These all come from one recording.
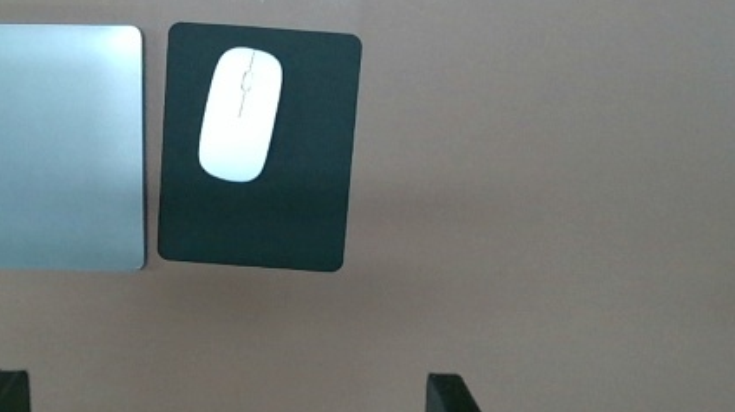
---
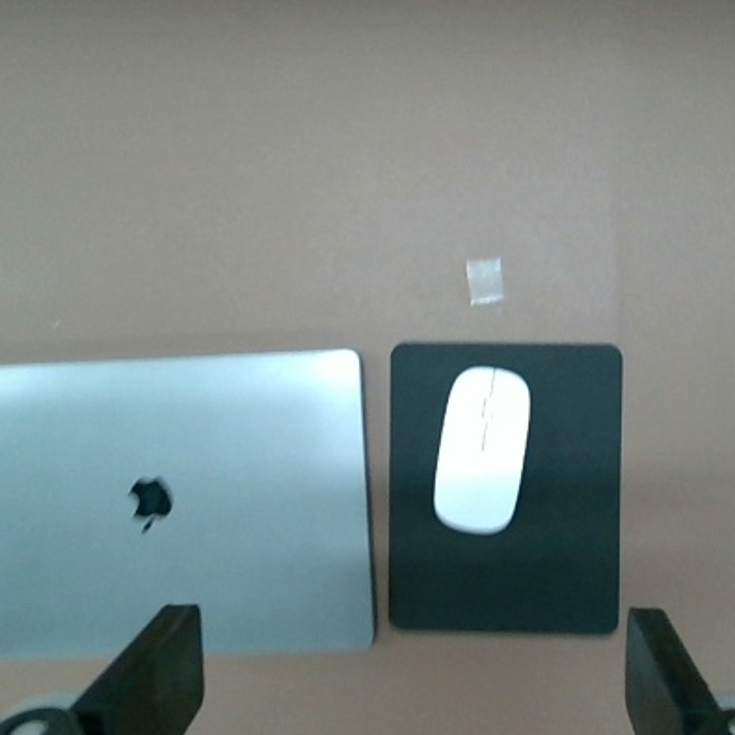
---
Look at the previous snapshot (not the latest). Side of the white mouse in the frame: left.
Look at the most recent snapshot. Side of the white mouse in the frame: right.
